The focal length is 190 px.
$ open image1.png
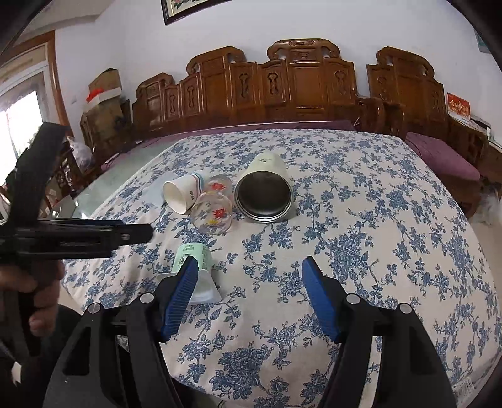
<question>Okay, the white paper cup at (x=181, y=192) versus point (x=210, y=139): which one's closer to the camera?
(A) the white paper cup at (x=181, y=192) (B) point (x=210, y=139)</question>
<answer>A</answer>
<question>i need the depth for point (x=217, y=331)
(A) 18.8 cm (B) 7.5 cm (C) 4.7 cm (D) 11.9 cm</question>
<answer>A</answer>
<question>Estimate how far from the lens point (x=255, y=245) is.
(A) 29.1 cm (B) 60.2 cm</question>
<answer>A</answer>
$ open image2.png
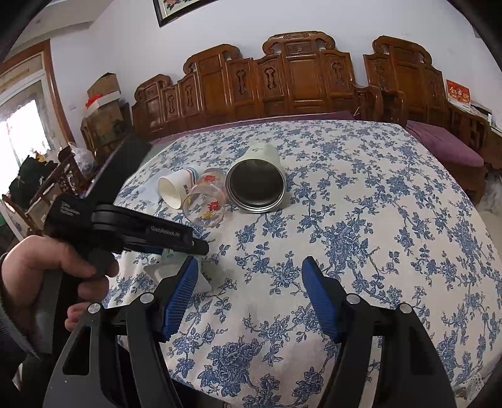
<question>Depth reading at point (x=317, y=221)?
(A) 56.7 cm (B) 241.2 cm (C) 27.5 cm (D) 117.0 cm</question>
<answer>C</answer>
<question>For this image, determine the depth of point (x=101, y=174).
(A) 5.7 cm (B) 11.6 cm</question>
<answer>B</answer>
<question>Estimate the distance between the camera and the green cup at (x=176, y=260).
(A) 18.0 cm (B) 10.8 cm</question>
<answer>A</answer>
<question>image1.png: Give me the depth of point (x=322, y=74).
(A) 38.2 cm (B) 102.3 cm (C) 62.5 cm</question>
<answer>B</answer>
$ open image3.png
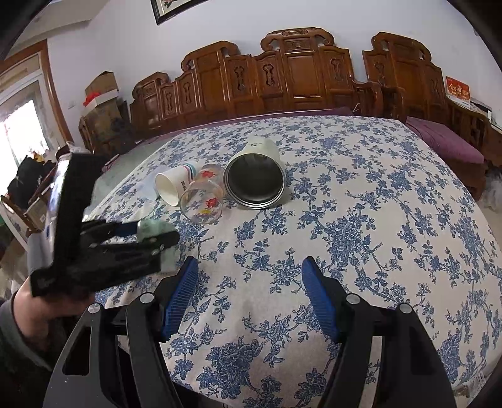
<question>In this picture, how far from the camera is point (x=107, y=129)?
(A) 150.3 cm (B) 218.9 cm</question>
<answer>A</answer>
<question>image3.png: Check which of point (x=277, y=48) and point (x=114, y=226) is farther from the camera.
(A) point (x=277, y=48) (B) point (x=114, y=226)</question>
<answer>A</answer>
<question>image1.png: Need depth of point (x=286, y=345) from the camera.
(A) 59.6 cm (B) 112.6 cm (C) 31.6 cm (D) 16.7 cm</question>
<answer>D</answer>
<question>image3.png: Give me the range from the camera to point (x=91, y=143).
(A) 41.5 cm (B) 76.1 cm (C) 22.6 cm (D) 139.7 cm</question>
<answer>D</answer>
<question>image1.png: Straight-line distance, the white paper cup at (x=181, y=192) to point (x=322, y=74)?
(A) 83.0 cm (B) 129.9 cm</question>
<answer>B</answer>
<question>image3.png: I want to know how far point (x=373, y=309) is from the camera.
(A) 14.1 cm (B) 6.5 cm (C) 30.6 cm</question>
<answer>B</answer>
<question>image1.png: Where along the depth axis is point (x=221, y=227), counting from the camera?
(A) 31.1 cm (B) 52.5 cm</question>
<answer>A</answer>
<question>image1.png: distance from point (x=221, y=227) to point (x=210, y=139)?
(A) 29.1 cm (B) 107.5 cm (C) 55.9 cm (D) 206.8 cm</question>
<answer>C</answer>
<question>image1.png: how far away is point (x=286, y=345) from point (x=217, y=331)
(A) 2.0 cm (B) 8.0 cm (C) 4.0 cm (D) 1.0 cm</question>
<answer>B</answer>
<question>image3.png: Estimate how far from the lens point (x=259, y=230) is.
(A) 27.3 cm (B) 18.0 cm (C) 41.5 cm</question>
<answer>A</answer>
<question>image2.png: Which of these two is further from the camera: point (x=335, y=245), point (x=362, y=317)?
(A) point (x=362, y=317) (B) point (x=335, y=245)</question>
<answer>B</answer>
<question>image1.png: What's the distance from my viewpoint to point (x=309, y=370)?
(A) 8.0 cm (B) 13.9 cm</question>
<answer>B</answer>
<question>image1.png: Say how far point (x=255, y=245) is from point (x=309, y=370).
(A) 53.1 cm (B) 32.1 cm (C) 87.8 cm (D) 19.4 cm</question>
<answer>D</answer>
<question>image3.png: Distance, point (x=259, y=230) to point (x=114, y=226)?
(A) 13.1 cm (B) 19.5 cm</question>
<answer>B</answer>
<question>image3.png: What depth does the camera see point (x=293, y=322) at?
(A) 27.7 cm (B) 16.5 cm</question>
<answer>B</answer>
